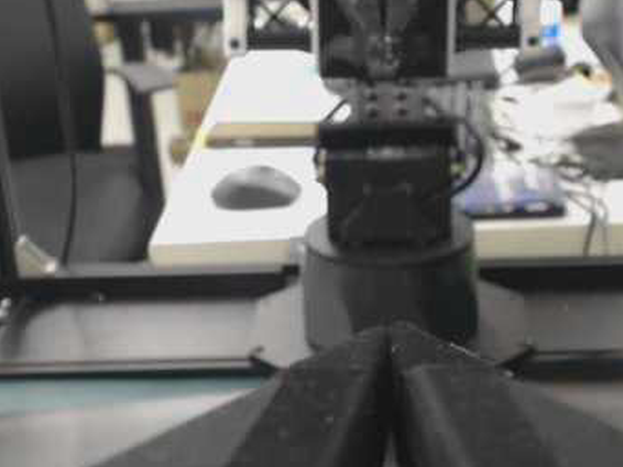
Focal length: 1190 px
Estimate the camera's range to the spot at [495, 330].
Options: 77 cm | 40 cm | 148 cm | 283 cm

77 cm

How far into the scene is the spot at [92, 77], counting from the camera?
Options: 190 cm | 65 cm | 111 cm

190 cm

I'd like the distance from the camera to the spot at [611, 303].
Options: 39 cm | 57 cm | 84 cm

84 cm

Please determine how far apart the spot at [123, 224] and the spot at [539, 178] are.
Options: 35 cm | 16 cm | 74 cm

74 cm

